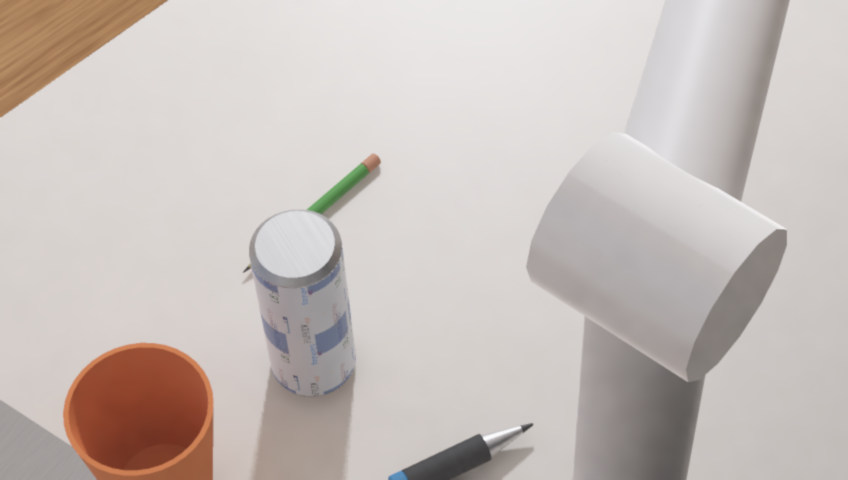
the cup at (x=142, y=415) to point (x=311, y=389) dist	10.5 cm
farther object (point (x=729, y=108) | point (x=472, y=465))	point (x=472, y=465)
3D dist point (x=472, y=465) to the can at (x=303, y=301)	14.9 cm
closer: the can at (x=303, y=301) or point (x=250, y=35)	the can at (x=303, y=301)
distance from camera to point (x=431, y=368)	120.5 cm
